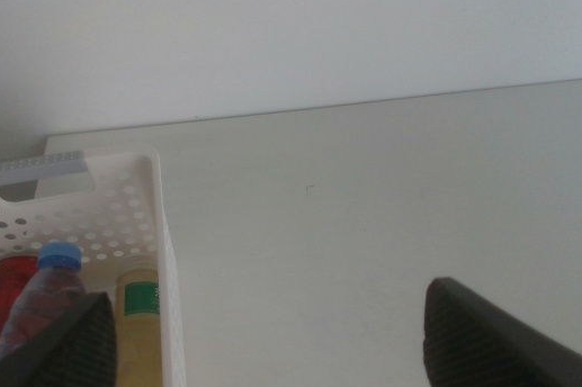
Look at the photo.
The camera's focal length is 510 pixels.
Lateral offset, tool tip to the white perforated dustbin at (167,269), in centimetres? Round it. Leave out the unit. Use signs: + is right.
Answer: -6
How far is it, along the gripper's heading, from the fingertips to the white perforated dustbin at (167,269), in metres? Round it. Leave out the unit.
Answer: 0.18
